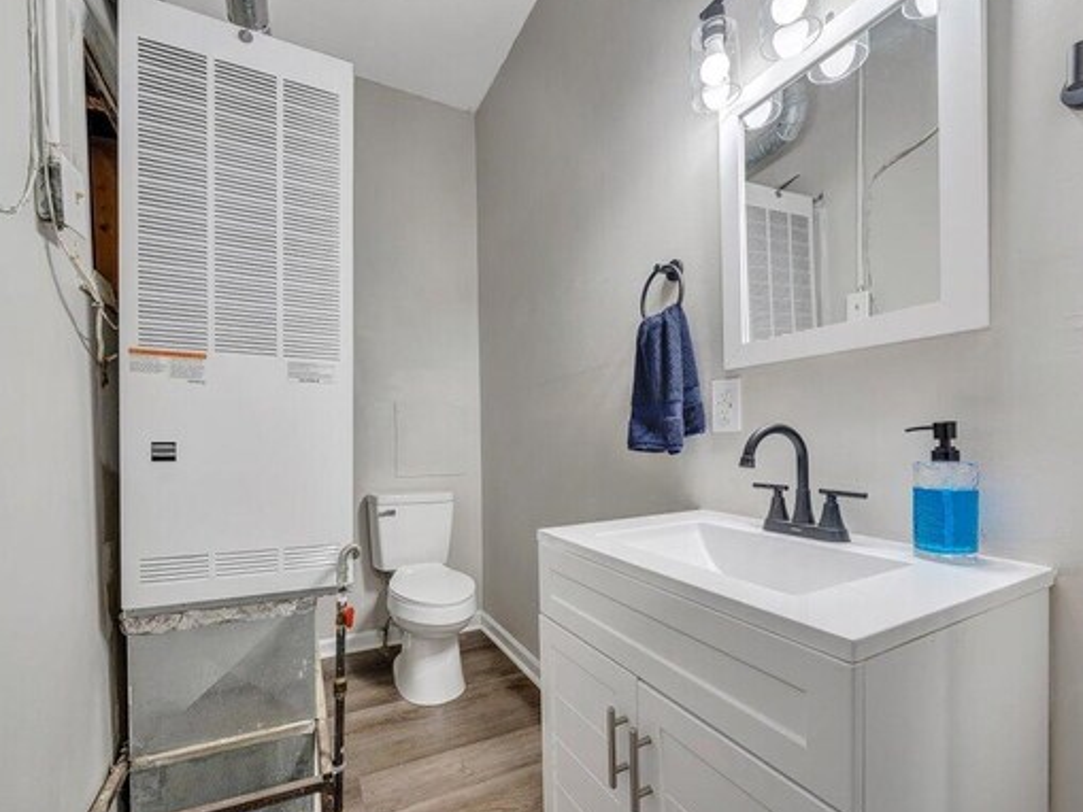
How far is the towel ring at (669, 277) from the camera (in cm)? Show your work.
Endpoints: (680, 260), (641, 318)
True size: about 19.5 cm
Size in the image = sqrt((680 - 641)^2 + (318 - 260)^2) = 70 px
Focal length: about 500 px
Distance from the camera = focal length * true size / size in the image = 500 * 19.5 / 70 = 139.3 cm
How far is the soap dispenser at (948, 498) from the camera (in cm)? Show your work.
Endpoints: (941, 421), (948, 558)
True size: about 21.4 cm
Size in the image = sqrt((948 - 941)^2 + (558 - 421)^2) = 137 px
Distance from the camera = focal length * true size / size in the image = 500 * 21.4 / 137 = 78.1 cm
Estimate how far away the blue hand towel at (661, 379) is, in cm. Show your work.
Endpoints: (677, 303), (664, 453)
True size: about 39.4 cm
Size in the image = sqrt((677 - 664)^2 + (453 - 303)^2) = 151 px
Distance from the camera = focal length * true size / size in the image = 500 * 39.4 / 151 = 130.5 cm
